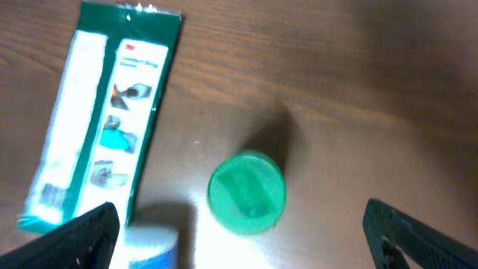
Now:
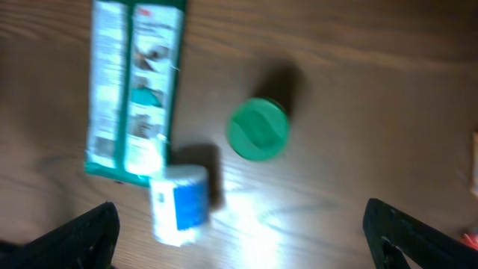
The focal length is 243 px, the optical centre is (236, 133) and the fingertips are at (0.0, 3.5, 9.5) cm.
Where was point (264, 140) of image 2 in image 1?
[254, 206]
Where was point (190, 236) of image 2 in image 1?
out of view
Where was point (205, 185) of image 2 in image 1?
[172, 256]
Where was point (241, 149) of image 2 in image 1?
[223, 214]
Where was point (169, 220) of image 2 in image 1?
out of view
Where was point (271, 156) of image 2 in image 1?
[260, 227]
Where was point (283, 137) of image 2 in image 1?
[278, 207]
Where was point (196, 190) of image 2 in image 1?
[160, 263]
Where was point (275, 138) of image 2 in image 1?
[268, 206]
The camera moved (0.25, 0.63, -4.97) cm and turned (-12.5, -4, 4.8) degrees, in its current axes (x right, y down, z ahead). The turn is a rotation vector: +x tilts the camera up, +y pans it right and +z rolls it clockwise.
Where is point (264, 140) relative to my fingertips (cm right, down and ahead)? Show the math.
In image 1: (254, 206)
Lens distortion: small
Corrected for the turn = (254, 206) rotated by (12.5, 4, -4.8) degrees = (274, 149)
Disparity in x = 274 − 264 = 10 px
Pixels from centre = 274 − 236 = 38 px
Depth = (focal length × move right − pixels from centre × move ahead) / disparity = (243 × 0.25 − 38 × (-4.97)) / 10 = (60.75 − (-188.86)) / 10 = 249.61 / 10 = 25.0 cm
Right of the camera = (x − centre x) × depth / focal length = (264 − 236) × 25.0 / 243 = 2.9 cm
Down from the camera = (y − centre y) × depth / focal length = (140 − 133) × 25.0 / 243 = 0.7 cm
Offset = (right, down, depth) − fingertips = (2.9, 0.7, 25.0) − (0.0, 3.5, 9.5) = (2.9, -2.8, 15.5) cm
Between the fingers? no
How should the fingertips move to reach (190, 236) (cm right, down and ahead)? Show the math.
In image 1: out of view, so can't triangulate
Depth ≈ 30.3 cm
Right of the camera = (x − centre x) × depth / focal length = (190 − 236) × 30.3 / 243 = -5.7 cm
Down from the camera = (y − centre y) × depth / focal length = (236 − 133) × 30.3 / 243 = 12.8 cm
Offset = (right, down, depth) − fingertips = (-5.7, 12.8, 30.3) − (0.0, 3.5, 9.5) = (-5.7, 9.3, 20.8) cm
Between the fingers? no
